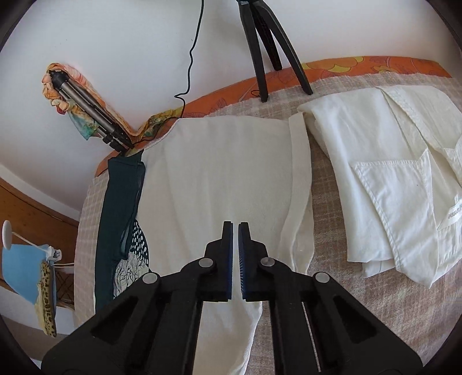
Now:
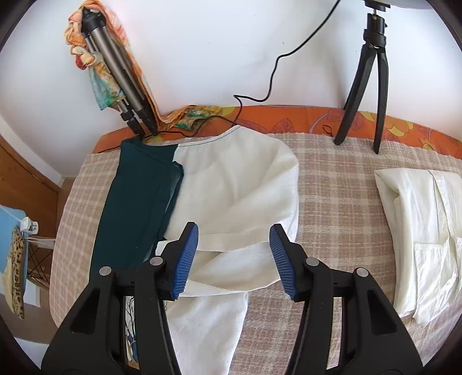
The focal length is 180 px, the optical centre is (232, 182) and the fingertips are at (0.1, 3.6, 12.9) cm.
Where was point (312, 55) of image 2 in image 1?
[219, 37]
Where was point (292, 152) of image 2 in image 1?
[218, 123]
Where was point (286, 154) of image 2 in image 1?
[214, 126]
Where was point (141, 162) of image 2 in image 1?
[121, 170]
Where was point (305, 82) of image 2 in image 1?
[228, 62]
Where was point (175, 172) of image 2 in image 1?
[141, 168]
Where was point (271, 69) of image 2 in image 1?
[189, 63]
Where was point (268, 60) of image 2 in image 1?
[187, 58]
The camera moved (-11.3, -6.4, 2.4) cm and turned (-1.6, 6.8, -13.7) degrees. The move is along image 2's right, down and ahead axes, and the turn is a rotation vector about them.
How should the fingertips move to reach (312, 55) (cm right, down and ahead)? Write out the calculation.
Match in image 1: (219, 37)
Lens distortion: too large to triangulate
Estimated depth ≈ 20.0 cm
Right of the camera ≈ 12.1 cm
Down from the camera ≈ -19.3 cm
From the fingertips = (right, down, depth) − fingertips = (12.1, -19.3, 20.0) − (0.1, 3.6, 12.9) = (12.0, -22.9, 7.1) cm
Is that point where the fingertips would close? no
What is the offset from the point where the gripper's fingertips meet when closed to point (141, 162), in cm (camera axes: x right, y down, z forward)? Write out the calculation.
Match in image 1: (121, 170)
Lens distortion: too large to triangulate
Estimated depth ≈ 29.9 cm
Right of the camera ≈ -16.8 cm
Down from the camera ≈ -3.8 cm
From the fingertips = (right, down, depth) − fingertips = (-16.8, -3.8, 29.9) − (0.1, 3.6, 12.9) = (-16.9, -7.4, 17.0) cm
Is that point where the fingertips would close? no
